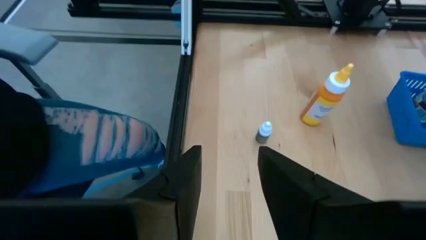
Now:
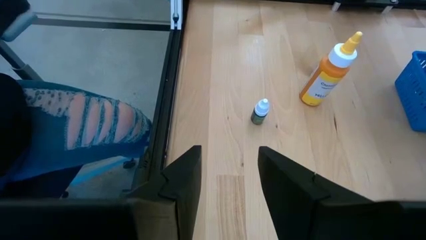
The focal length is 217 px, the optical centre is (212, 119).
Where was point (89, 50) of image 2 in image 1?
[101, 65]
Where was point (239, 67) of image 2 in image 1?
[245, 89]
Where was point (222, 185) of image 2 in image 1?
[230, 199]
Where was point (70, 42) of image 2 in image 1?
[83, 57]
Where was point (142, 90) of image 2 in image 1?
[151, 103]
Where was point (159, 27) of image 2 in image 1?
[169, 42]
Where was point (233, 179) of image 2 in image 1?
[240, 194]
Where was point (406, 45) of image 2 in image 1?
[399, 65]
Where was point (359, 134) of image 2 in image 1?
[356, 151]
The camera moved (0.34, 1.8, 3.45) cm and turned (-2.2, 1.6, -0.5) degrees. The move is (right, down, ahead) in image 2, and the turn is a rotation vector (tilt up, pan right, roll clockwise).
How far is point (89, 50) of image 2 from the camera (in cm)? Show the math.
In image 1: (101, 65)
Lens distortion: small
With the camera's turn undone = (101, 65) rotated by (2.2, -1.6, 0.5) degrees = (93, 54)
Shift in x = 93 - 89 = 4 px, too small to triangulate
Depth by eye: about 144.6 cm
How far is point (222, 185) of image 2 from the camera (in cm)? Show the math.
In image 1: (230, 199)
Lens distortion: small
With the camera's turn undone = (230, 199) rotated by (2.2, -1.6, 0.5) degrees = (223, 190)
Shift in y = 190 - 185 = 5 px, too small to triangulate
Depth by eye: about 26.5 cm
